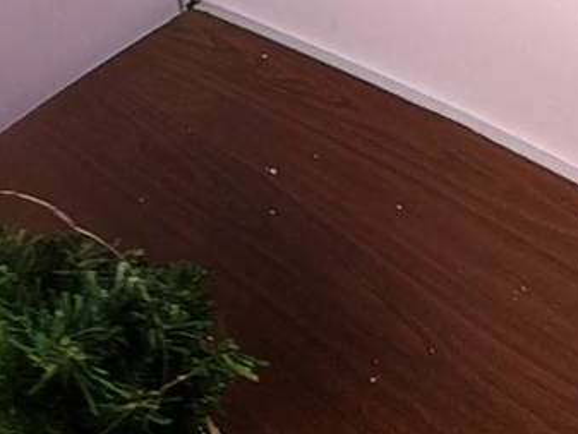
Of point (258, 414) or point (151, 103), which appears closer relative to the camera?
point (258, 414)

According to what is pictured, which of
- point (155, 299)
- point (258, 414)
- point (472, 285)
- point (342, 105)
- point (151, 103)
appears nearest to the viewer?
point (155, 299)

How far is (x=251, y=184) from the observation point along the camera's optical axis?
60.0cm

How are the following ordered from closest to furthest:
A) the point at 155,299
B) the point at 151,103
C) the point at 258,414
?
the point at 155,299
the point at 258,414
the point at 151,103

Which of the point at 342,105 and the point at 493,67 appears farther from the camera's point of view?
the point at 342,105

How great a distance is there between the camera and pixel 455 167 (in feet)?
1.894

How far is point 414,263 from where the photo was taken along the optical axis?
20.04 inches

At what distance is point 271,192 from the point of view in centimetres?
58.7

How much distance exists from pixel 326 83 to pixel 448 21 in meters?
0.175

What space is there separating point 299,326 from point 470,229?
0.603 feet

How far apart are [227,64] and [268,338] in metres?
0.408

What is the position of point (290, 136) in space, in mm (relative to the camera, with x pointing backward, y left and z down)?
(-638, -2, -89)

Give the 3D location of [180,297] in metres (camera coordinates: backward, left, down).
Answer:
(-0.234, 0.044, 0.033)

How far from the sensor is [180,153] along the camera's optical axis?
0.644m

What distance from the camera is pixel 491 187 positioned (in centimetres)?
55.2

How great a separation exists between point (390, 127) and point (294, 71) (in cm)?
16.3

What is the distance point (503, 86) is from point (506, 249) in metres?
0.186

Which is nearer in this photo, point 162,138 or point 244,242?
point 244,242

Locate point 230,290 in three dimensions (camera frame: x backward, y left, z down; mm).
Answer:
(-517, 52, 66)

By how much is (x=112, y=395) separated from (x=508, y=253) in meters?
0.399

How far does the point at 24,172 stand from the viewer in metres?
0.664

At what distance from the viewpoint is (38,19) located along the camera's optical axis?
2.436 ft

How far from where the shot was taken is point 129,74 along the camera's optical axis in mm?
766
